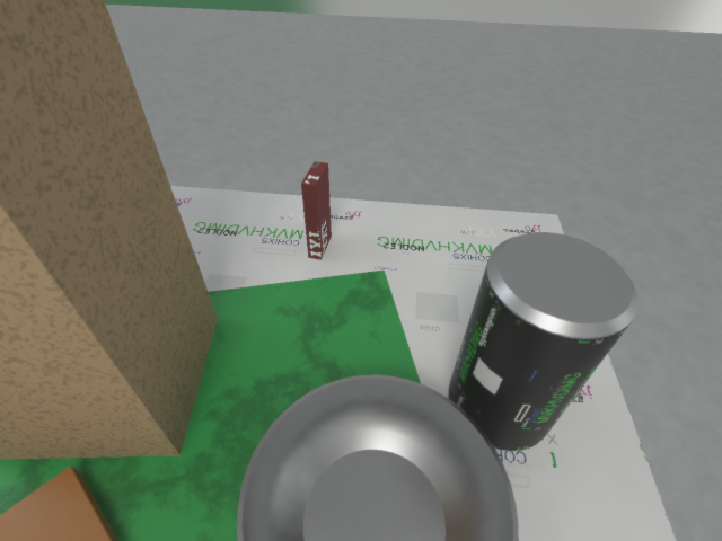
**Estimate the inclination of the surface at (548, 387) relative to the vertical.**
0°.

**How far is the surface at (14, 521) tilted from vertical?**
90°.

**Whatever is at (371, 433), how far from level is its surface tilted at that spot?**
34°.

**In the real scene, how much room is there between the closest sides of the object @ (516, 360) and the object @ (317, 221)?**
0.15 m.

